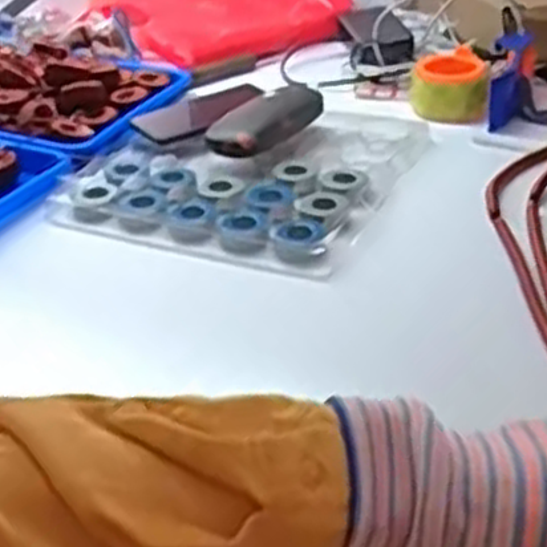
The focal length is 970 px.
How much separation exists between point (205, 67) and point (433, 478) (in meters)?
0.938

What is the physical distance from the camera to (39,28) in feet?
4.430

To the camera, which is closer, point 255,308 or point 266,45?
point 255,308

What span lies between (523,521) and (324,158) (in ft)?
2.242

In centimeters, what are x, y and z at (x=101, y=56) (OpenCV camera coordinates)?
(-21.9, -27.7, 122.4)

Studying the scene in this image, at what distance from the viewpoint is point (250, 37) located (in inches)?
50.06

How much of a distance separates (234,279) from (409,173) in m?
0.227

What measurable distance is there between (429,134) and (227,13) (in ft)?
1.419

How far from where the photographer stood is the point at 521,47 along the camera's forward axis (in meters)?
1.102

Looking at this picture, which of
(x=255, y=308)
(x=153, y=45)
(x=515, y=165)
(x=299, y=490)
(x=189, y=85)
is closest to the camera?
(x=299, y=490)

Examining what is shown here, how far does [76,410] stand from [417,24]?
3.442 feet

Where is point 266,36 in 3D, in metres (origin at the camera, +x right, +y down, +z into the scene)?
(-0.010, -0.312, 1.270)

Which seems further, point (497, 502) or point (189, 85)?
point (189, 85)

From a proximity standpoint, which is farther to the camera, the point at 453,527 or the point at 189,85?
the point at 189,85

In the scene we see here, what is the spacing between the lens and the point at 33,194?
36.90 inches

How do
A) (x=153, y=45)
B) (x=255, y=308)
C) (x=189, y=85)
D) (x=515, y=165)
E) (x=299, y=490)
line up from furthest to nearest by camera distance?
1. (x=153, y=45)
2. (x=189, y=85)
3. (x=515, y=165)
4. (x=255, y=308)
5. (x=299, y=490)

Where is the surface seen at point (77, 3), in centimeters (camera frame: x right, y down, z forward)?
(-27.5, -37.9, 134.4)

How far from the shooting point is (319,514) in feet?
1.082

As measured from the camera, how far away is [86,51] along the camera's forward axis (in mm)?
1228

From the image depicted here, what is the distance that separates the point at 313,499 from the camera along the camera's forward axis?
32.8 cm

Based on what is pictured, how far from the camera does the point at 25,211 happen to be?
92.5cm

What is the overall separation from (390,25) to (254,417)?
0.939 m

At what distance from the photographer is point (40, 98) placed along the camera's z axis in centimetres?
103.8
